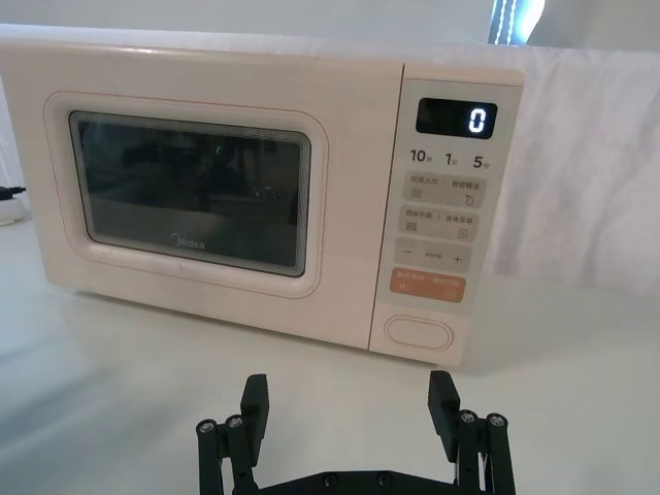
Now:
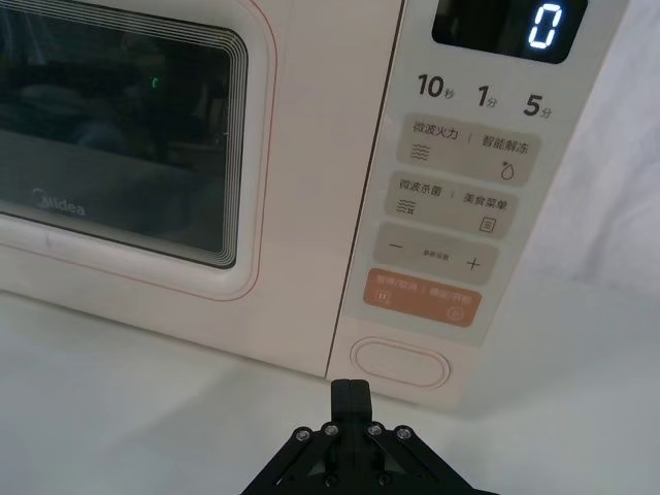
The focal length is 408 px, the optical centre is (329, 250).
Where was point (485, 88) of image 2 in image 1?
[449, 154]
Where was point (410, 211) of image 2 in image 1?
[414, 229]
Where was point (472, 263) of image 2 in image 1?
[457, 259]
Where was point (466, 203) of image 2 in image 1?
[448, 221]
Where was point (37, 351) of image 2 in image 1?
[175, 341]
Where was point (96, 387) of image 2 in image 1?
[217, 360]
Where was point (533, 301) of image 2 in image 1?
[530, 301]
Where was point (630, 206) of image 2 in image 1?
[612, 221]
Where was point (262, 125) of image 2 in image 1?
[321, 184]
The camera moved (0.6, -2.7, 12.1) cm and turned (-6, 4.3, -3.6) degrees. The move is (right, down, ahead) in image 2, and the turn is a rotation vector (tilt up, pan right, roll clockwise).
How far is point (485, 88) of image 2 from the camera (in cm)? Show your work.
In image 1: (449, 154)
Lens distortion: small
Without the rotation = (449, 154) rotated by (6, -4.3, 3.6) degrees = (427, 117)
Shift in x = 427 − 485 = -58 px
Pixels from centre = 427 − 329 = 98 px
Depth = (focal length × move right − pixels from centre × move ahead) / shift = (408 × 0.6 − 98 × 12.1) / (-58) = (244.8 − 1185.8) / (-58) = -941 / (-58) = 16.2 cm
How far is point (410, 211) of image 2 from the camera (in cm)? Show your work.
In image 1: (414, 229)
Lens distortion: small
Without the rotation = (414, 229) rotated by (6, -4.3, 3.6) degrees = (386, 191)
Shift in x = 386 − 410 = -24 px
Pixels from centre = 386 − 329 = 57 px
Depth = (focal length × move right − pixels from centre × move ahead) / shift = (408 × 0.6 − 57 × 12.1) / (-24) = (244.8 − 689.7) / (-24) = -444.9 / (-24) = 18.5 cm
